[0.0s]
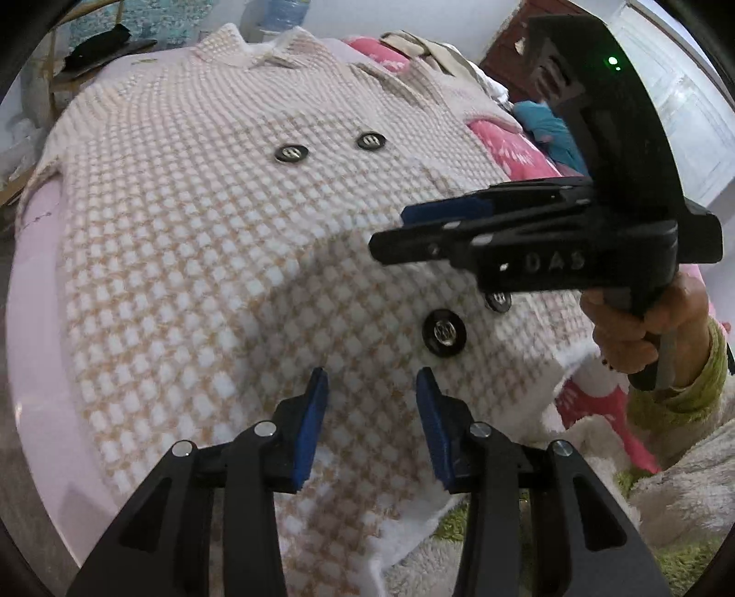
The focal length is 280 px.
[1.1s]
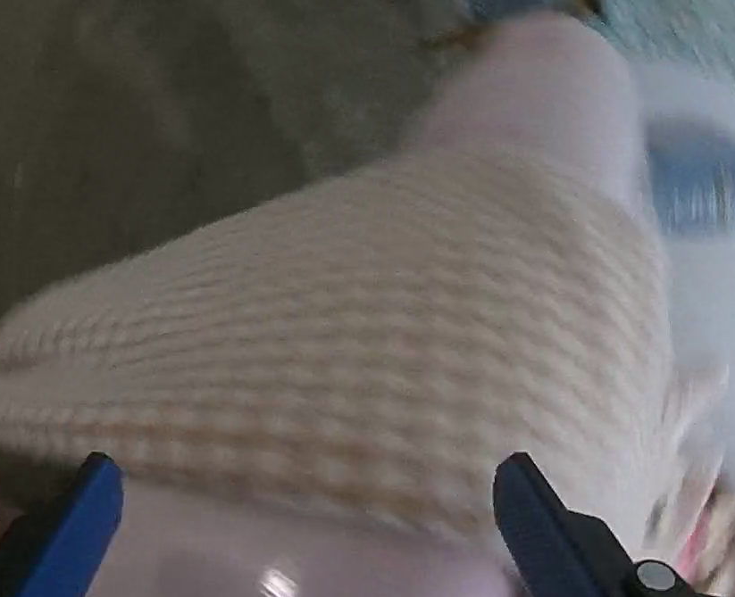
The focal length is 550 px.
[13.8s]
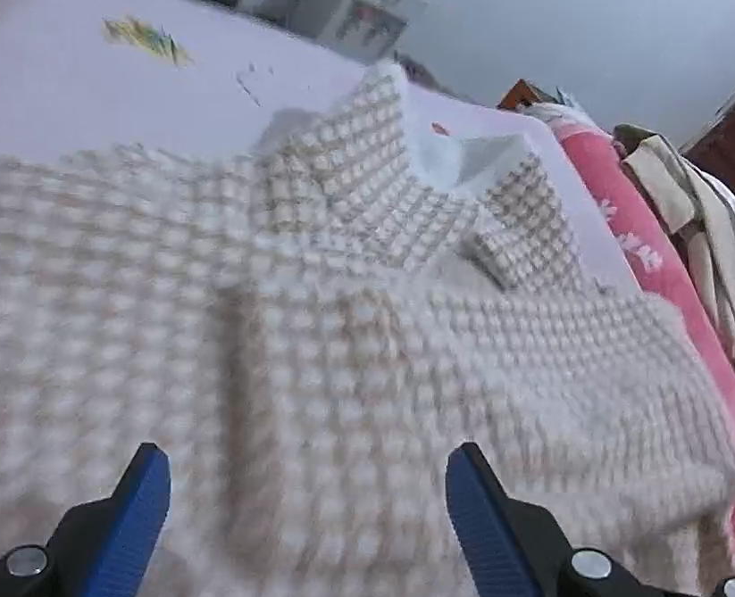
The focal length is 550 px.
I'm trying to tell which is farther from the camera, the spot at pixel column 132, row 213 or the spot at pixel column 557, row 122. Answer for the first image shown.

Farther: the spot at pixel column 557, row 122

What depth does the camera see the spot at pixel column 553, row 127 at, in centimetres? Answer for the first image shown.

Its depth is about 59.0 centimeters.

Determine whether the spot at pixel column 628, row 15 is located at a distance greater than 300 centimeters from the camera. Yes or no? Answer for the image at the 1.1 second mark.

No.

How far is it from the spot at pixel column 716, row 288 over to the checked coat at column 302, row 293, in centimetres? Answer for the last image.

~56.7 centimeters

